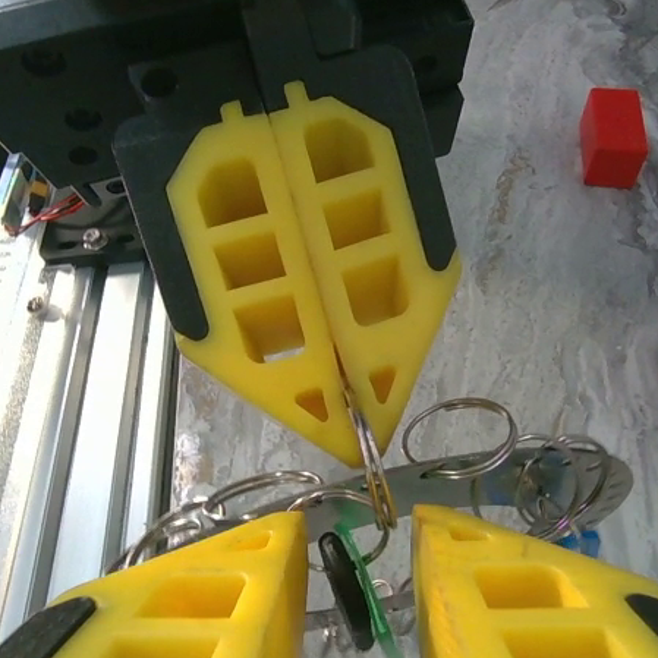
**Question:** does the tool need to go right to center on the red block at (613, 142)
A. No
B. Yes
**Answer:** B

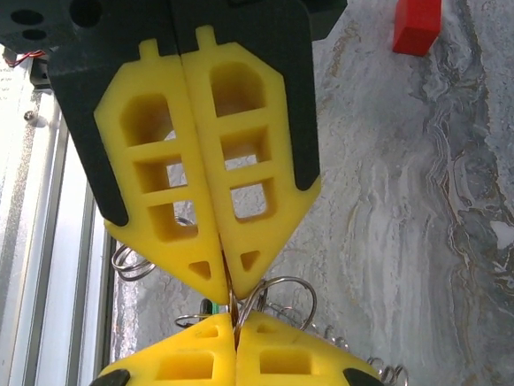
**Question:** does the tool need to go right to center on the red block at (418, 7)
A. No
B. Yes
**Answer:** B

